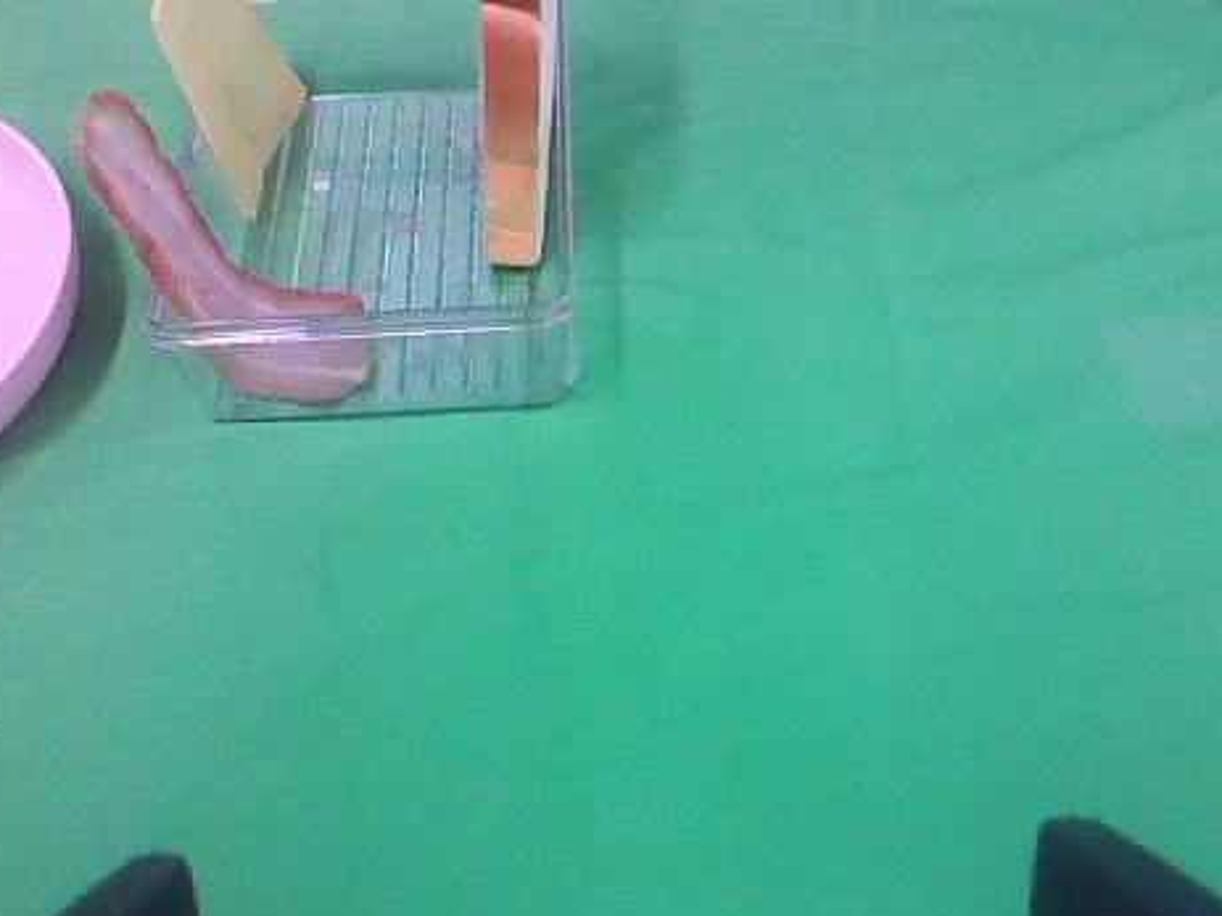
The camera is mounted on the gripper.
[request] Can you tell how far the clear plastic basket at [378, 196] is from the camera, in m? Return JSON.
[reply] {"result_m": 0.494}
